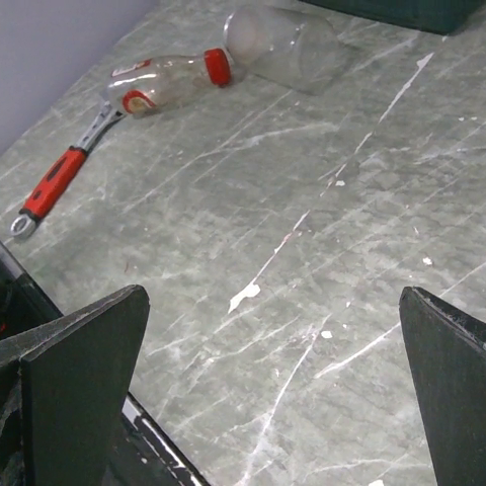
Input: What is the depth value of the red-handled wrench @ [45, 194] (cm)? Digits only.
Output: 53.0
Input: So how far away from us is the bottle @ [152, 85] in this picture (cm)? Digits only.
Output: 52.4
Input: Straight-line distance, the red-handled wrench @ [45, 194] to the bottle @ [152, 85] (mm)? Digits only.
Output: 186
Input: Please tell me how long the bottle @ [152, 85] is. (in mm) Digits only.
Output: 156
